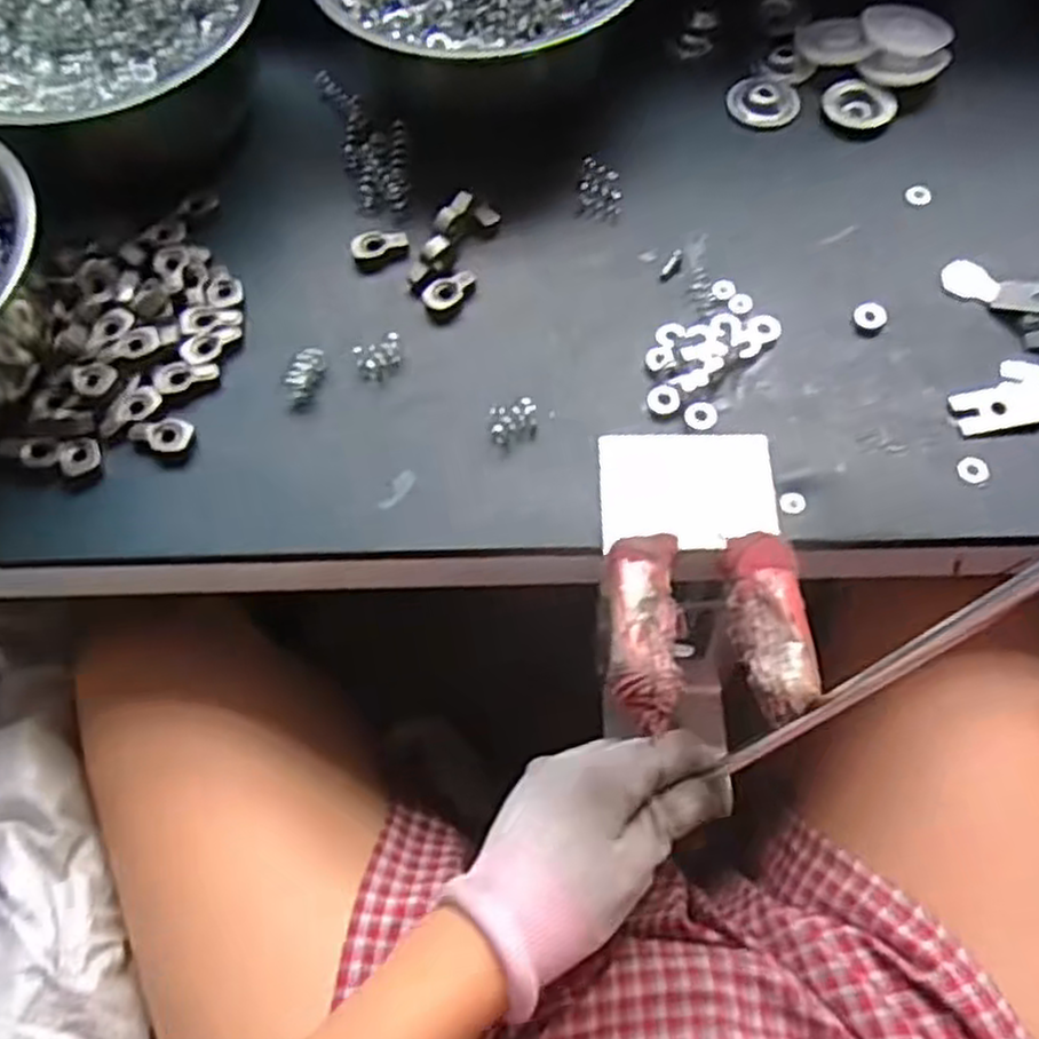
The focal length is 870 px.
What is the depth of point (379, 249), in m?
0.448
